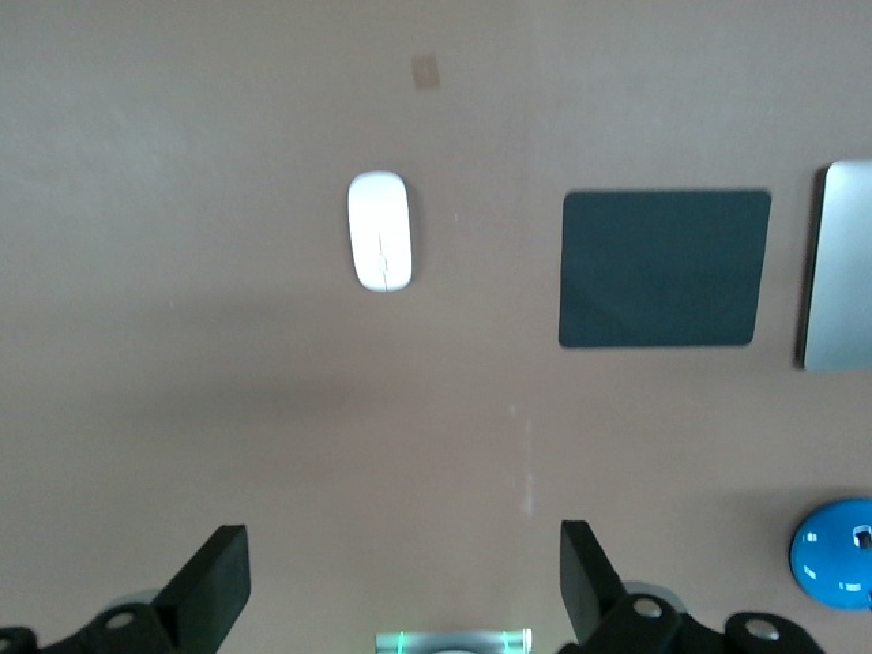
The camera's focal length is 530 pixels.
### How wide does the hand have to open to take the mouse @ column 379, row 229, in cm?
~6 cm

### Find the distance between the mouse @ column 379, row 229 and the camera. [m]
~0.52 m

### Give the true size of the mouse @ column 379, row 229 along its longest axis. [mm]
~117 mm

